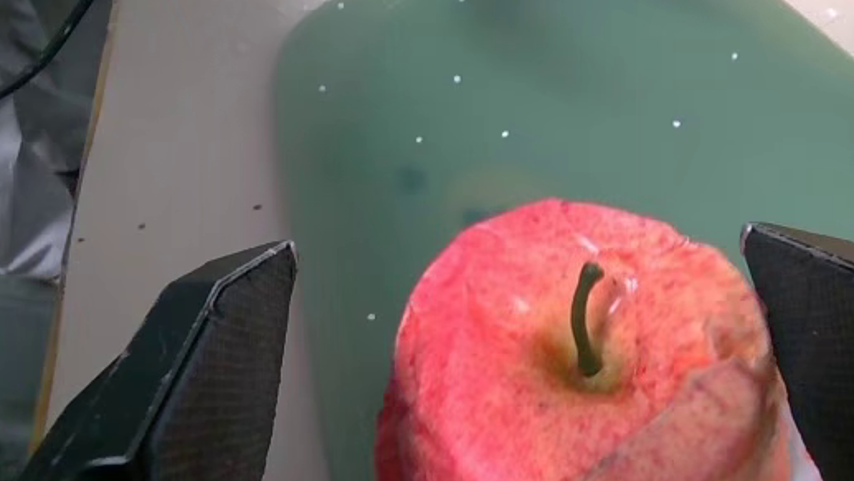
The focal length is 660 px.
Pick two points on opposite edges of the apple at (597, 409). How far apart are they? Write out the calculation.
Physical size ≈ 5.5 cm
Edge pixels: (384, 409), (787, 409)
Size in the image = 787 - 384 = 403 px
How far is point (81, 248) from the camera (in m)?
0.204
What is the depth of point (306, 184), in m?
0.213
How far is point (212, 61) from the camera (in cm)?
26.5
